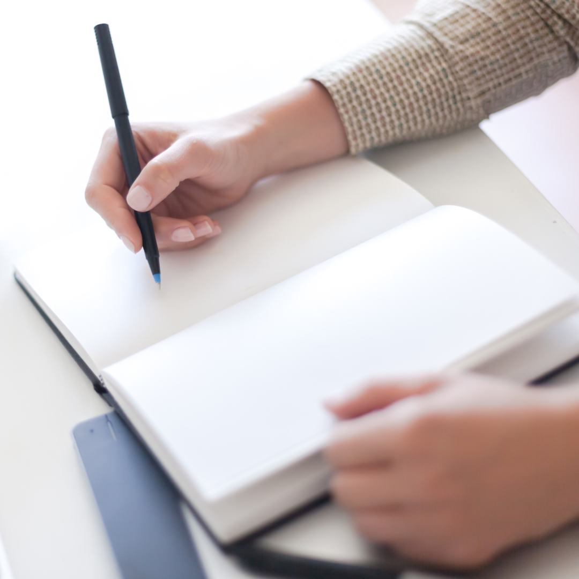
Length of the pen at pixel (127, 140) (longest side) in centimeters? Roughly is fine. About 13 centimeters.
